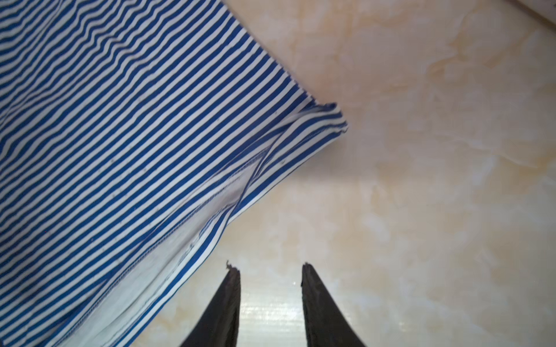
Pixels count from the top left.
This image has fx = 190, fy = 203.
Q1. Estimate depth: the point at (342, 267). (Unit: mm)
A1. 162

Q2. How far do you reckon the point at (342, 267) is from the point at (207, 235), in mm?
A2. 119

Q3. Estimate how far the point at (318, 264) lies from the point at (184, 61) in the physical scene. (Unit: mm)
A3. 215

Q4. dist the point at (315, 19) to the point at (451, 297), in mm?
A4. 239

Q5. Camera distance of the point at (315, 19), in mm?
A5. 171

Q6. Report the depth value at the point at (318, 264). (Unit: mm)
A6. 165

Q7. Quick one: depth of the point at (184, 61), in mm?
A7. 189

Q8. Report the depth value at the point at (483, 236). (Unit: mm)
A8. 147

